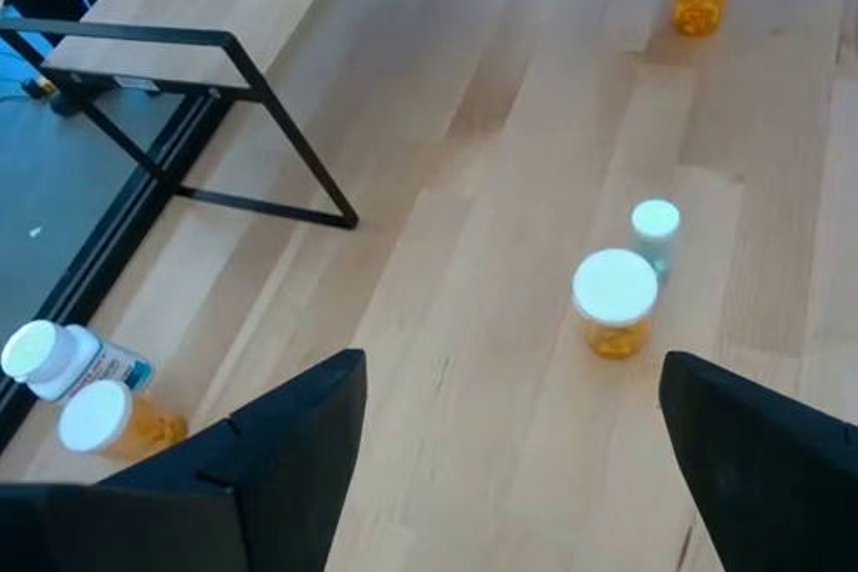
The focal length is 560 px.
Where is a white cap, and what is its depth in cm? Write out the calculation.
Pixel: (617, 279)
Endpoints: (574, 287), (657, 287)
Size in pixels = 657 − 574 = 83 px
Physical size ≈ 4.4 cm
Depth = focal length × physical size / size in pixels = 560 × 4.4 / 83 = 29.7 cm
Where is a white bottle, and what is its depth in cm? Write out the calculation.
Pixel: (58, 359)
Endpoints: (58, 401), (91, 335)
Size in pixels = √((91 − 58)² + (401 − 335)²) = 74 px
Physical size ≈ 4.8 cm
Depth = focal length × physical size / size in pixels = 560 × 4.8 / 74 = 36.3 cm
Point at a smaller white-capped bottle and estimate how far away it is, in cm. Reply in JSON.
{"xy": [655, 218], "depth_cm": 32.5}
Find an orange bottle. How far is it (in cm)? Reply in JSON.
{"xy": [702, 0], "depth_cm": 44.2}
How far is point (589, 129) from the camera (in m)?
0.446
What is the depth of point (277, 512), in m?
0.070
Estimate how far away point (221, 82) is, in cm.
33.9
